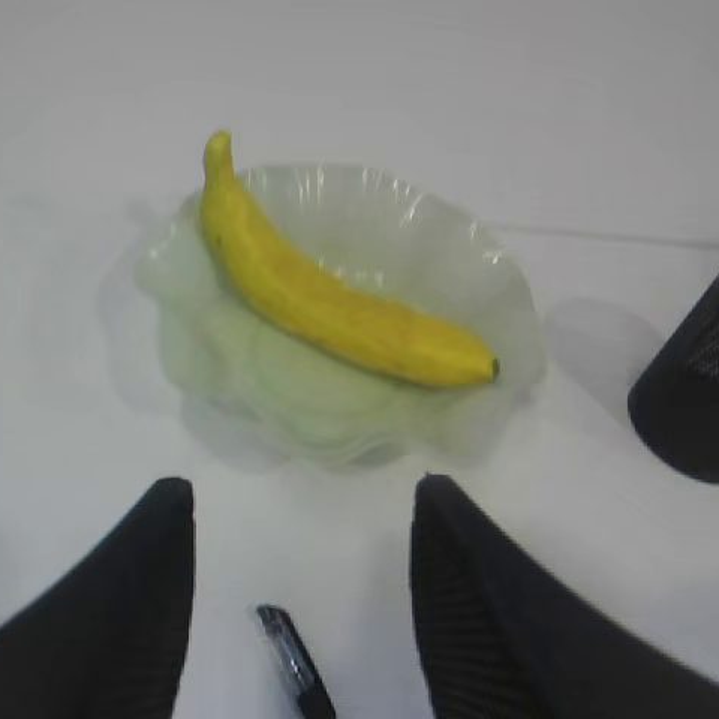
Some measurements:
Does the banana near (382, 336) appear on the left or right relative to the tool tip?
A: right
B: left
A: right
how far forward must the claw go to be level with the pen near (298, 670)
A: 74 mm
B: 40 mm
C: 139 mm
D: 21 mm
C: 139 mm
From the gripper's perspective, how far above or below its aim is the pen near (298, 670)?
A: down 170 mm
B: up 170 mm
A: down 170 mm
Is the banana near (382, 336) still farther away than 400 mm along the line the tool tip is pointing?
A: Yes
B: No
B: No
